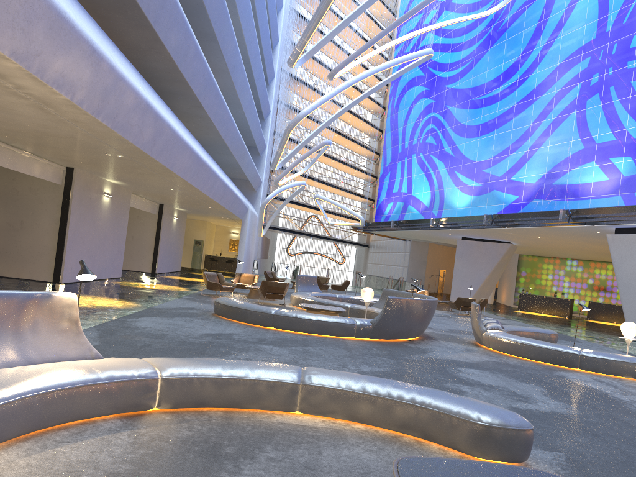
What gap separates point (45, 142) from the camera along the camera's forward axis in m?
12.2

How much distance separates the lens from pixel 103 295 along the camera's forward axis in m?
14.3

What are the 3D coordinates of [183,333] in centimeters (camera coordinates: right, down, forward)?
(-236, 134, 967)

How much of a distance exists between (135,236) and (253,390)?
23.3 meters

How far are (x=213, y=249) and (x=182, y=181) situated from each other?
90.9 feet

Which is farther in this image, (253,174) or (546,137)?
(253,174)

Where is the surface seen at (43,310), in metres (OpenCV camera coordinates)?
(-2.43, 0.47, 4.87)

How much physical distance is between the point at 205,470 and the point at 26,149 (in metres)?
12.5

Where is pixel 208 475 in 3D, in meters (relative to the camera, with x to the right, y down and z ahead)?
(-0.75, 1.50, 3.78)

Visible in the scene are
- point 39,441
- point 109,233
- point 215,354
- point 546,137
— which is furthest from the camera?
point 546,137

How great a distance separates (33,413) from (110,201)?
652 inches

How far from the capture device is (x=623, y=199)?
69.6 feet

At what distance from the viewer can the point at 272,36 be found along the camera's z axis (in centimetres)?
3764

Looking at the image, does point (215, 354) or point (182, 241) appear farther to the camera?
point (182, 241)

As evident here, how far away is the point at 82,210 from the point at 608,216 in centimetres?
1868

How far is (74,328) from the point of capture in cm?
507

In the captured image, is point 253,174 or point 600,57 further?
point 253,174

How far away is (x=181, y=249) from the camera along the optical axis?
105ft

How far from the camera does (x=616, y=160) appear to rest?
2171 centimetres

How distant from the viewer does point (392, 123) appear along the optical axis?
4137cm

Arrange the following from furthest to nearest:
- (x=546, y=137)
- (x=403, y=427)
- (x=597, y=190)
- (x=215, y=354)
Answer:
(x=546, y=137)
(x=597, y=190)
(x=215, y=354)
(x=403, y=427)

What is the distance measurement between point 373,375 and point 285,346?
2.12 m

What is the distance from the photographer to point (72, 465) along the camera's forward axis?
12.1ft
